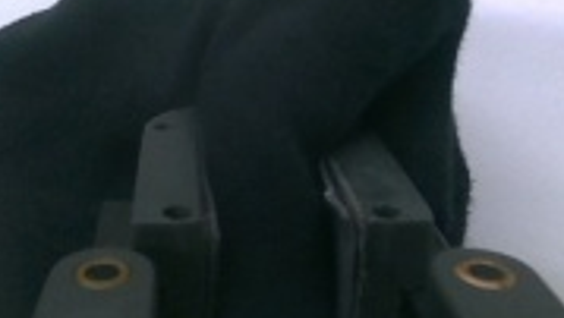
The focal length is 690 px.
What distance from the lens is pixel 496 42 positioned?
0.179 metres

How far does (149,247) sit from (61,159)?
3.73 inches

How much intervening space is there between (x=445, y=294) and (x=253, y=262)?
2.5 cm

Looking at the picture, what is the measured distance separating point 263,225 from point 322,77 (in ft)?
0.070

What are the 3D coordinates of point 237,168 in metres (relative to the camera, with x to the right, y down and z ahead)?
(-0.006, 0.001, 0.090)

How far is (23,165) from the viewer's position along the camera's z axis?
16.3cm

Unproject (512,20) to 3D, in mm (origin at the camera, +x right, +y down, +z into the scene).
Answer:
(58, -36, 182)

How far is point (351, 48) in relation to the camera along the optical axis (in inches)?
3.66

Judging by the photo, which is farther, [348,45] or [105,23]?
[105,23]

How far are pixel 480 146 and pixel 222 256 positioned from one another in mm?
94

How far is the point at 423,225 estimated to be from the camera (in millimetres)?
79

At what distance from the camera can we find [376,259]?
0.259 feet

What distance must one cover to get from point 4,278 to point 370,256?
0.092m

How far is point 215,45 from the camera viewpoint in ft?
0.340

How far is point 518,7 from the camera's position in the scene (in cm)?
18.4

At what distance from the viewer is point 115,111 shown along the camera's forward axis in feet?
0.541

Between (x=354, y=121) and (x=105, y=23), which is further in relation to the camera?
(x=105, y=23)

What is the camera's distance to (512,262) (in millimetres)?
76

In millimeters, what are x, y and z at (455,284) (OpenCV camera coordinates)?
(17, 12, 72)
